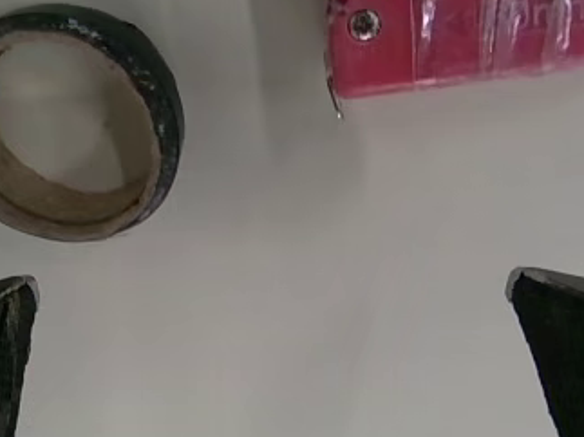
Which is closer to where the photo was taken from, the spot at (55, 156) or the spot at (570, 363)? The spot at (570, 363)
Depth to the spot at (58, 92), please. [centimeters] Approx. 11.8 cm
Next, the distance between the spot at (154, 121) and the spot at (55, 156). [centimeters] Approx. 2.4 cm
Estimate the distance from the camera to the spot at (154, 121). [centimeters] Approx. 11.0 cm
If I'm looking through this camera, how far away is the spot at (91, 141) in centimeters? Approx. 12.2 cm
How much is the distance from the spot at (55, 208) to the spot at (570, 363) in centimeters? Approx. 8.4 cm
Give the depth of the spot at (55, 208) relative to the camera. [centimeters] Approx. 12.3 cm
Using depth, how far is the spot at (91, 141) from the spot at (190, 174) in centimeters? Approx. 1.8 cm
